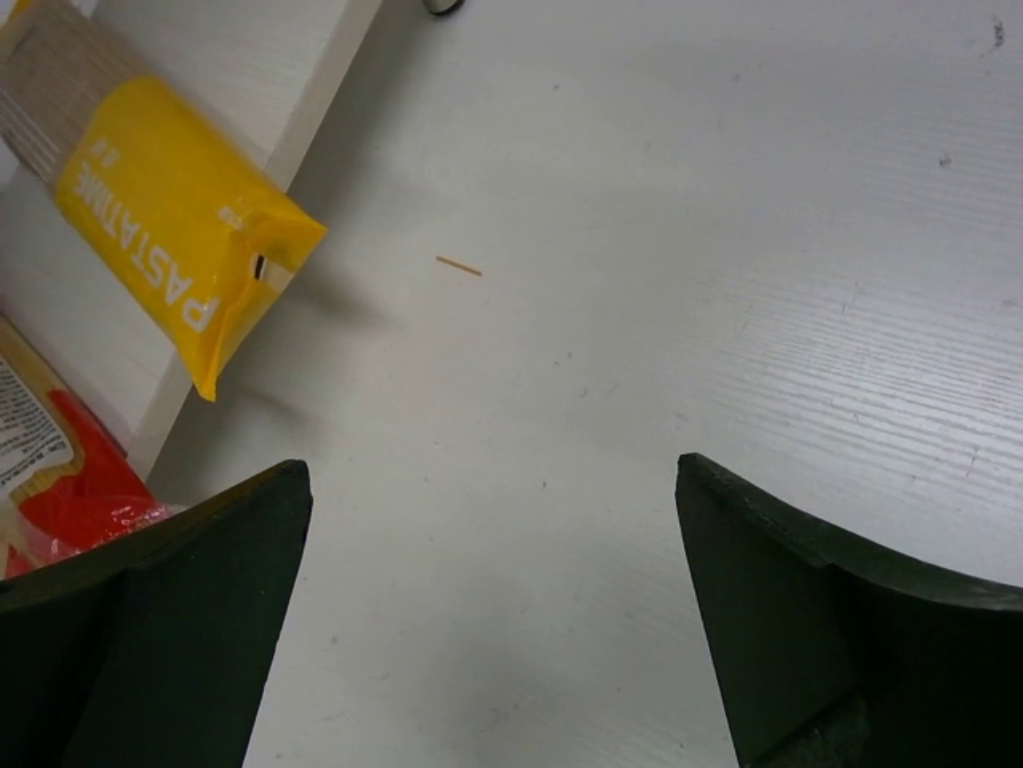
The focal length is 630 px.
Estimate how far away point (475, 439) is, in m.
0.296
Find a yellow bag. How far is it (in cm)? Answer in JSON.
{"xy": [176, 256], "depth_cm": 24.7}
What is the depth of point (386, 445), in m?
0.314
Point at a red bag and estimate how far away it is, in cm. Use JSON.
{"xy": [72, 488], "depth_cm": 24.9}
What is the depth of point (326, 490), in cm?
32.3
